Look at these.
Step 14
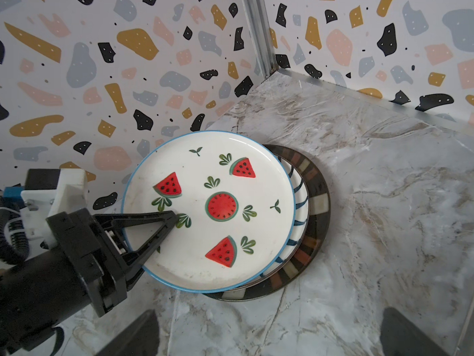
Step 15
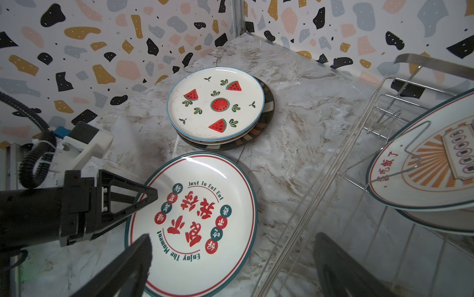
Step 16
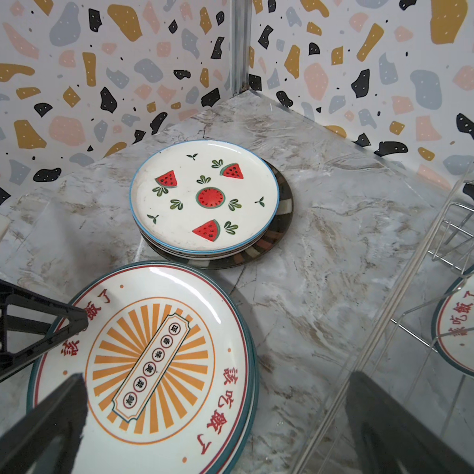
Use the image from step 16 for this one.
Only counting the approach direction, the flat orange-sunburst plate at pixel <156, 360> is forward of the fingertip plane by 123 mm.
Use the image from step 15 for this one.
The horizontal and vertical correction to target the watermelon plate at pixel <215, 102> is 42 mm left and 8 mm up.
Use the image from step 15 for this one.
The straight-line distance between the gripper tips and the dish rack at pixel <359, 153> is 308 mm.
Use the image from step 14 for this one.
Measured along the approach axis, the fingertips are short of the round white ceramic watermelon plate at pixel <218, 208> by 194 mm.
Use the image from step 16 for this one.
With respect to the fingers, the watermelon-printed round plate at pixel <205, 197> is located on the left.
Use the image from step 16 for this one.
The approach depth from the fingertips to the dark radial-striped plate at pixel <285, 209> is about 279 mm.
